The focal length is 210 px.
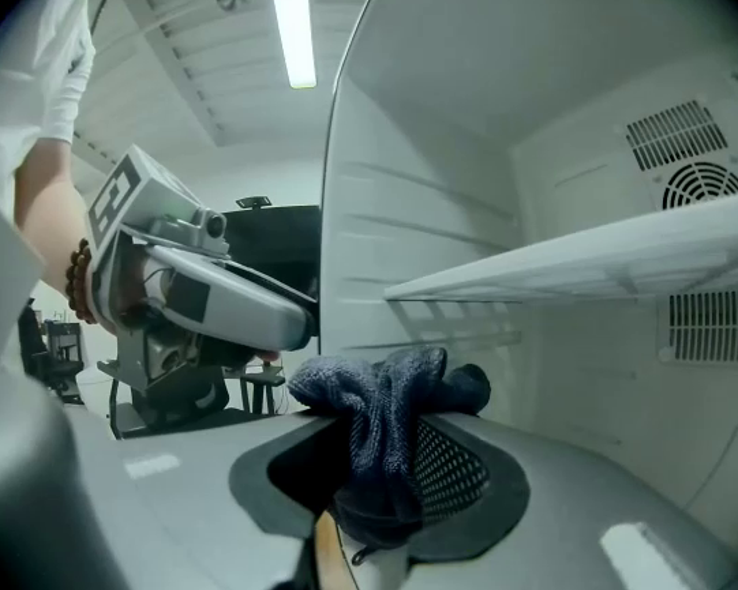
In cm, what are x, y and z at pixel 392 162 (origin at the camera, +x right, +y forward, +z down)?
(1.6, 13.6, -9.7)

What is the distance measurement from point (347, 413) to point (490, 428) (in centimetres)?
6.2

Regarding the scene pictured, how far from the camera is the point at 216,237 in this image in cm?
15.1

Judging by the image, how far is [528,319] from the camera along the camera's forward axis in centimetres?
17.5

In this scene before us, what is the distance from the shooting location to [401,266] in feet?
0.431

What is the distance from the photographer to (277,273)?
1.284 meters

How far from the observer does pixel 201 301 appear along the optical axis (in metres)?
0.089

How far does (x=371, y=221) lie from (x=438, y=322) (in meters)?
0.082

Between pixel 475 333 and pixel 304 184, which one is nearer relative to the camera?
pixel 475 333

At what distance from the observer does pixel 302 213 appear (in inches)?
52.89

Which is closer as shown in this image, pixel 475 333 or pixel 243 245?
pixel 475 333

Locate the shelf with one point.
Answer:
(625,267)

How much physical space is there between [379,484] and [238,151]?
266.6cm

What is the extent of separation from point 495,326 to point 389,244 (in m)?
0.117

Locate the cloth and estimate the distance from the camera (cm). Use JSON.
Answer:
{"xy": [386, 398], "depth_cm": 9.0}

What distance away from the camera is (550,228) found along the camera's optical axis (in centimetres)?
15.9

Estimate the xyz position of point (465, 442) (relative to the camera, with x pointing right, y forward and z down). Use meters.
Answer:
(0.032, 0.056, 0.050)

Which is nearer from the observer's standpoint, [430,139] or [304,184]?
[430,139]

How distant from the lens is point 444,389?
88mm
